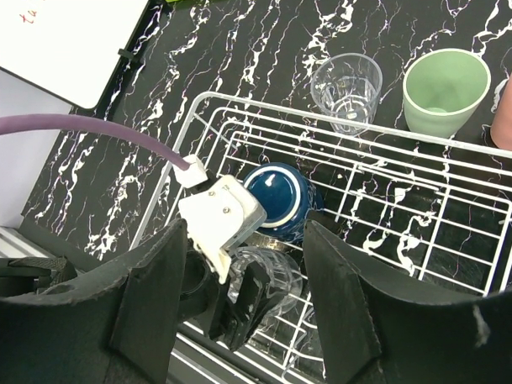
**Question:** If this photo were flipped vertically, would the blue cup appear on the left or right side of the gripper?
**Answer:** Right

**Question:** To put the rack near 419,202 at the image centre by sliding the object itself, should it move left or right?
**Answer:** Left

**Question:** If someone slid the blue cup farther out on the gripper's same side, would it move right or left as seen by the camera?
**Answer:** Right

